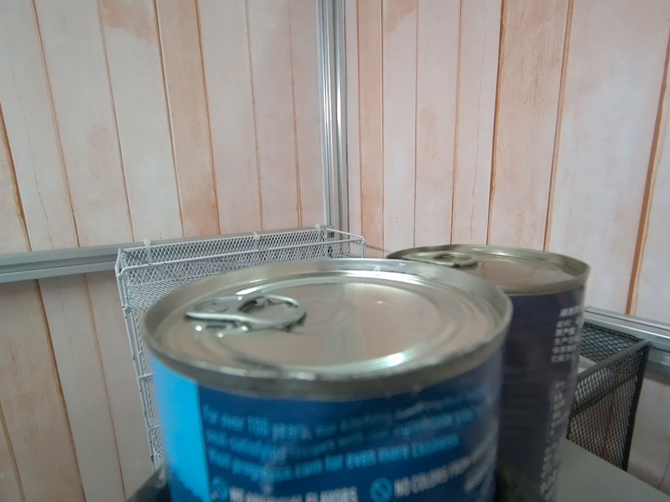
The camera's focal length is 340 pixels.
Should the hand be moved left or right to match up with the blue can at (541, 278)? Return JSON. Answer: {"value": "right"}
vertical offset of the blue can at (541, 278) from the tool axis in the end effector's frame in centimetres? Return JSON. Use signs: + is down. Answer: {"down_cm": -3.6}
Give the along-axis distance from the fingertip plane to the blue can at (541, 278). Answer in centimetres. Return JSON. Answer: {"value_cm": 3.8}
